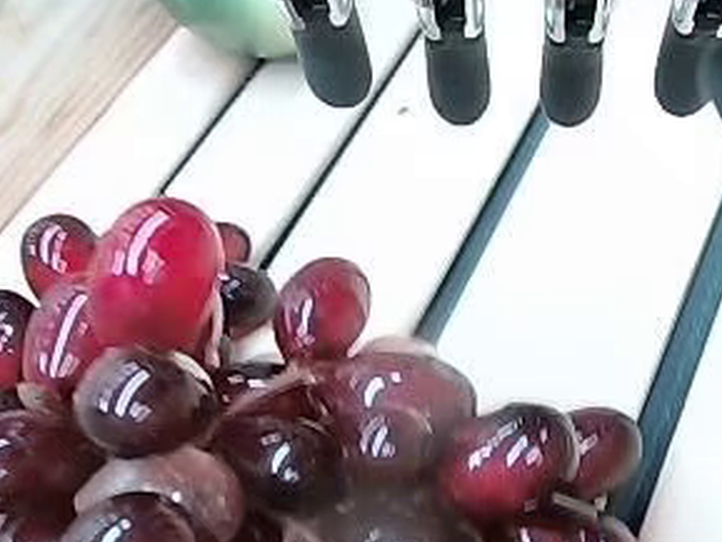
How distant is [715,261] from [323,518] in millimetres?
136

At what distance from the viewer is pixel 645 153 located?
23.9cm

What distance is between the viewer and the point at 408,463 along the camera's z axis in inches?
5.19

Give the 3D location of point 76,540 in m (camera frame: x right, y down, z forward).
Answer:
(-0.038, 0.037, 0.117)

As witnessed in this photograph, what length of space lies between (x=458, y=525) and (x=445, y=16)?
0.314 feet

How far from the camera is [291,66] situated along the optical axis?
343mm

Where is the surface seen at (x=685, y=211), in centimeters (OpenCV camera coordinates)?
(9.4, -1.9, 21.9)

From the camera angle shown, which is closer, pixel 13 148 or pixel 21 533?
pixel 21 533

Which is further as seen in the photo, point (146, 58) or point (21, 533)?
point (146, 58)

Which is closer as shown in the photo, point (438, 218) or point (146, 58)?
point (438, 218)

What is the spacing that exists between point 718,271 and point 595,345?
0.04m

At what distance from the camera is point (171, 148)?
1.131 ft

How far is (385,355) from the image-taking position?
0.494 feet

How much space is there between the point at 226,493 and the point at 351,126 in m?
0.20

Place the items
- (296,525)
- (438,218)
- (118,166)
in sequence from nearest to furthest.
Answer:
(296,525)
(438,218)
(118,166)

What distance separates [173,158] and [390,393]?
22.3cm

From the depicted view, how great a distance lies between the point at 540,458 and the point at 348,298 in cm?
6.8

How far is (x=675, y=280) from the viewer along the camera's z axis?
0.678 ft

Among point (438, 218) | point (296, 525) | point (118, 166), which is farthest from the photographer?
point (118, 166)

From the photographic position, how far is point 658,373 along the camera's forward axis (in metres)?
0.19

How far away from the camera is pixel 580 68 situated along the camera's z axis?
15.9 cm

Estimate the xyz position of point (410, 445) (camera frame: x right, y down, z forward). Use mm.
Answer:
(8, 30, 133)

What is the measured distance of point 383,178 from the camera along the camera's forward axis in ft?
0.93
